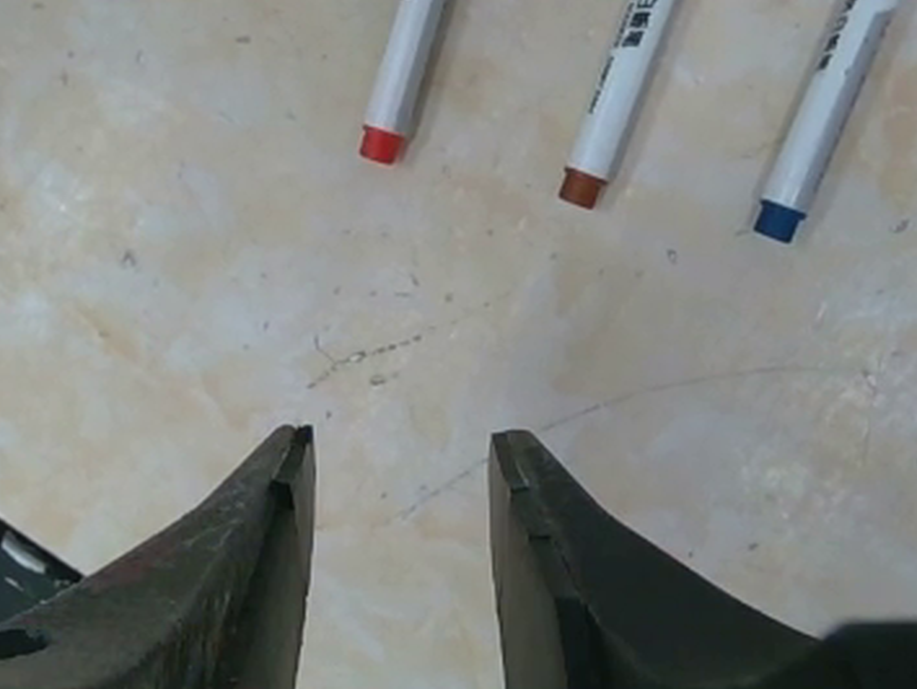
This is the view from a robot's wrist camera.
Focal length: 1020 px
> aim check on the red cap seen at (382, 143), tolerance 2 centimeters
No
> tcp to the red cap seen at (382, 143) along the approach axis, how far
[cm] Digits only.
10.3
